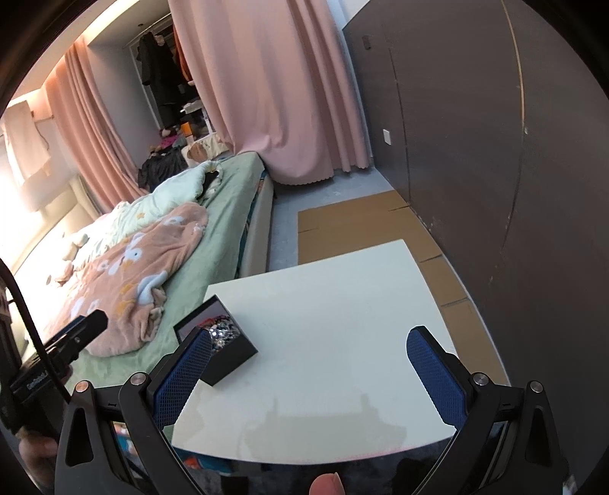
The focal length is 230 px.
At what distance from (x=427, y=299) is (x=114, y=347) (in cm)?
67.4

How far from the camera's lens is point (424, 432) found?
20.3 cm

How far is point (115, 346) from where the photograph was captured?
0.395 m

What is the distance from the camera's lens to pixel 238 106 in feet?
4.292

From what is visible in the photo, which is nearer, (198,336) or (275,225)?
(198,336)

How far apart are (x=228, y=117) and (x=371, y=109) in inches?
38.29

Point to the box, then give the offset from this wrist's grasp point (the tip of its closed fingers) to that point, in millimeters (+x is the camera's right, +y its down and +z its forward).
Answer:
(225, 356), offset (-125, 104, 188)

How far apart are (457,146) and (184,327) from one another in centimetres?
90.5

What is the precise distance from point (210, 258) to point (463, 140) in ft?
2.800

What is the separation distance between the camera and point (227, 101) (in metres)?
1.246

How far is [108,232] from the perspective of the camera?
99.9 cm

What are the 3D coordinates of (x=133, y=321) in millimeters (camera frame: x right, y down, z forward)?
(-410, 139, 428)

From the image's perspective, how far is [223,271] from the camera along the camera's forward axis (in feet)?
2.101

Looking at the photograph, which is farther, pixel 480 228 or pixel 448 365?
pixel 480 228

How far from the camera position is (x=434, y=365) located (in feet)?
0.250

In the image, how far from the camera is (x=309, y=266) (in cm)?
47.5

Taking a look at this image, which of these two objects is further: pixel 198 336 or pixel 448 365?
pixel 198 336

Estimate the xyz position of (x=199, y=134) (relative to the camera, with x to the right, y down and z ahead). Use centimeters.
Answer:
(-103.6, -121.8, 183.1)
